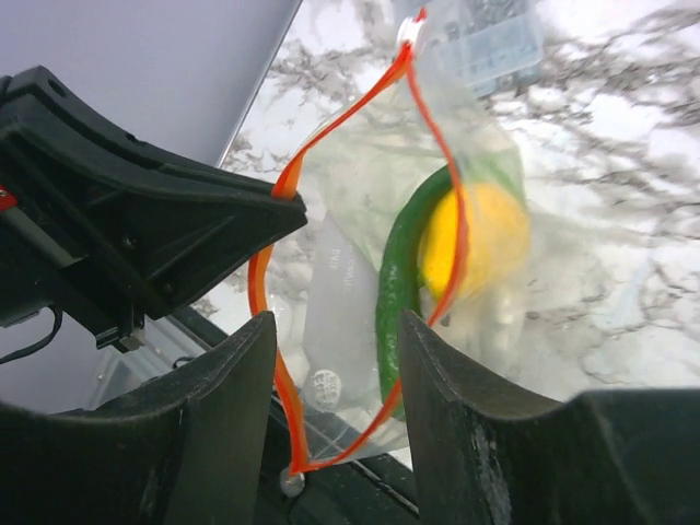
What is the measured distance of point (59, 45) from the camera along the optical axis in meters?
0.456

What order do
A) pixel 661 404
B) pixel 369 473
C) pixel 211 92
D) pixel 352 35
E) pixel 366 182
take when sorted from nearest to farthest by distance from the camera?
pixel 661 404 → pixel 369 473 → pixel 366 182 → pixel 352 35 → pixel 211 92

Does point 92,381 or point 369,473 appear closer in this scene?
point 369,473

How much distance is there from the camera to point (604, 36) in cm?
38.9

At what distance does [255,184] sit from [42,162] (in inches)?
3.27

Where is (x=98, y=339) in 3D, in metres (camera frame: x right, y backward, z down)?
(-0.107, -0.179, 0.031)

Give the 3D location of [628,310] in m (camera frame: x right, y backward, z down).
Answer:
(0.215, -0.331, 0.035)

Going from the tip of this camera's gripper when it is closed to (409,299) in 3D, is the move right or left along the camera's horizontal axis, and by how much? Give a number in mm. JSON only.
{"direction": "right", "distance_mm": 38}

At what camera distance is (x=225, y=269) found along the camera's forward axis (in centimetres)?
20.4

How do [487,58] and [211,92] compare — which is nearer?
[487,58]

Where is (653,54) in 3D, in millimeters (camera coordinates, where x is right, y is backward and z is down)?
(259, -365, -181)

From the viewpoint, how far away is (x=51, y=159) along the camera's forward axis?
0.145m

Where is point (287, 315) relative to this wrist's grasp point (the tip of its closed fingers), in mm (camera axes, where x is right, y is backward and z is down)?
(-69, -340, 38)

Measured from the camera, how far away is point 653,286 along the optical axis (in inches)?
12.87

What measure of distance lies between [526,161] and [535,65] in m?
0.084

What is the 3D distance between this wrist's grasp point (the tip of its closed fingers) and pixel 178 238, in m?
0.084

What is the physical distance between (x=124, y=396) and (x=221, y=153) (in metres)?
0.623

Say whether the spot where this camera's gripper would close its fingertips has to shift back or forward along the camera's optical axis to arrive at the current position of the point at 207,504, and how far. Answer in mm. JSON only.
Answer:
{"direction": "back", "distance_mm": 71}

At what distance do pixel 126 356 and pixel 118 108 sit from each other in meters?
0.334

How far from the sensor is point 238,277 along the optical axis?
0.540 meters

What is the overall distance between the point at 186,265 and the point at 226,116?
50.8 centimetres

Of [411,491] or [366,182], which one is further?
[366,182]

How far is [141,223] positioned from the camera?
17.5 centimetres

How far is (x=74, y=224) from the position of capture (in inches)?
6.15

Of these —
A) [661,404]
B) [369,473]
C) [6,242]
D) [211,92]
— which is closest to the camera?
[661,404]

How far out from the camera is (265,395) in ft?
0.421

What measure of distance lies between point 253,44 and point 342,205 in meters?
0.326
